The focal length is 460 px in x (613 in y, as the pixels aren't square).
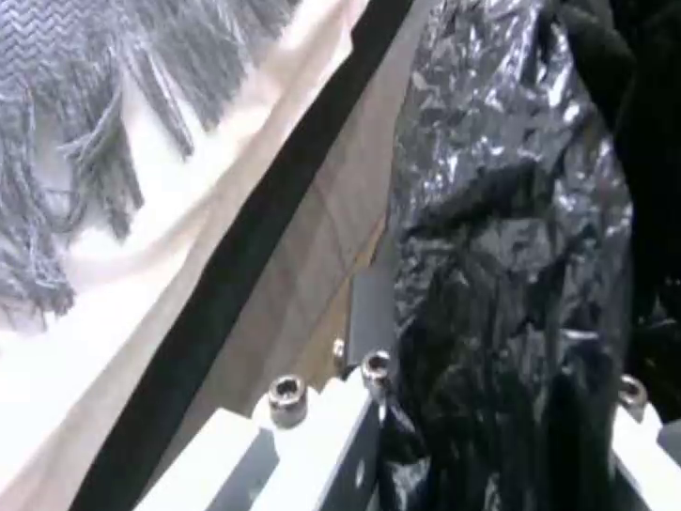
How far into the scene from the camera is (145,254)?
35.3cm

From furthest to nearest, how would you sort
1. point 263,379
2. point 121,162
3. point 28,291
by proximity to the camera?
point 263,379 → point 121,162 → point 28,291

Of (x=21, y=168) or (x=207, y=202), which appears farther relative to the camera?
(x=207, y=202)

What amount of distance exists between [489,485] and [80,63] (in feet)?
1.110

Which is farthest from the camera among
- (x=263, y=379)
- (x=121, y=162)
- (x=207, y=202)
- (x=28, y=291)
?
(x=263, y=379)

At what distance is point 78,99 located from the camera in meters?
0.319

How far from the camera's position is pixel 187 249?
0.389m

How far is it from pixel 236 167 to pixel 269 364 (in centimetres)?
24.7

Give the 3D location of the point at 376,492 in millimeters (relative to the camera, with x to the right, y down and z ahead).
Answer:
(8, 38, 97)

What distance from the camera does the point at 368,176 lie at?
742mm

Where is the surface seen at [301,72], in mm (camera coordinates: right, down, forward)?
(-40, -148, 497)

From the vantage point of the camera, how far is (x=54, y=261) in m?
0.306

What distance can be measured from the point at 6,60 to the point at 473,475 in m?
0.336

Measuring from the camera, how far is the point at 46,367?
299mm

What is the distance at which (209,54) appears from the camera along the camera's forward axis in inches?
15.48

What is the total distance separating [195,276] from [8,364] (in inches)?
5.79

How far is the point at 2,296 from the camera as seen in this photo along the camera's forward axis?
28.8 centimetres

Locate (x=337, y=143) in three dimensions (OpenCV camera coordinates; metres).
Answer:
(-0.003, -0.122, 0.662)

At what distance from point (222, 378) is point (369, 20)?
0.460 m

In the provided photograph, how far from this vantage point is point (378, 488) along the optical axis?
97 millimetres

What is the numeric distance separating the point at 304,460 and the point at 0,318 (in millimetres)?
285

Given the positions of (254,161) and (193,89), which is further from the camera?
(254,161)

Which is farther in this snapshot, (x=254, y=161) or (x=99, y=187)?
(x=254, y=161)
